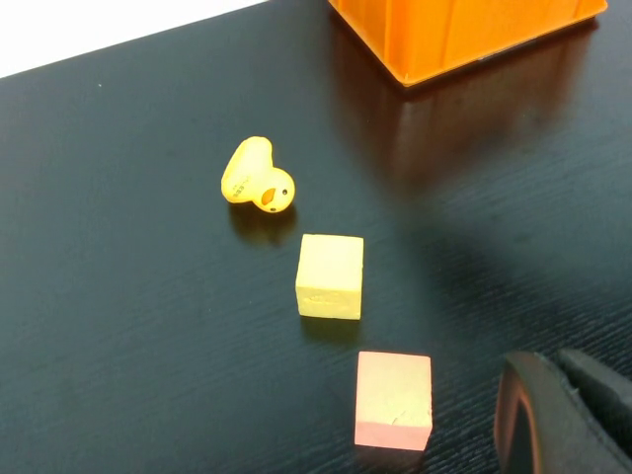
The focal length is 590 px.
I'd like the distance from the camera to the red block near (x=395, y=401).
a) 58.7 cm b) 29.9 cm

b

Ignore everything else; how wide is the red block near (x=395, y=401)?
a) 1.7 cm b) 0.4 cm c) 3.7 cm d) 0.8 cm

c

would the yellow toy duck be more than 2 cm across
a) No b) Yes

b

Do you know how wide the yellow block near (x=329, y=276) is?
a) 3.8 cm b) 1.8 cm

a

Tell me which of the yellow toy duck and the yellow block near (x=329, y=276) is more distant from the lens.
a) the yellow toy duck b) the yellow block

a

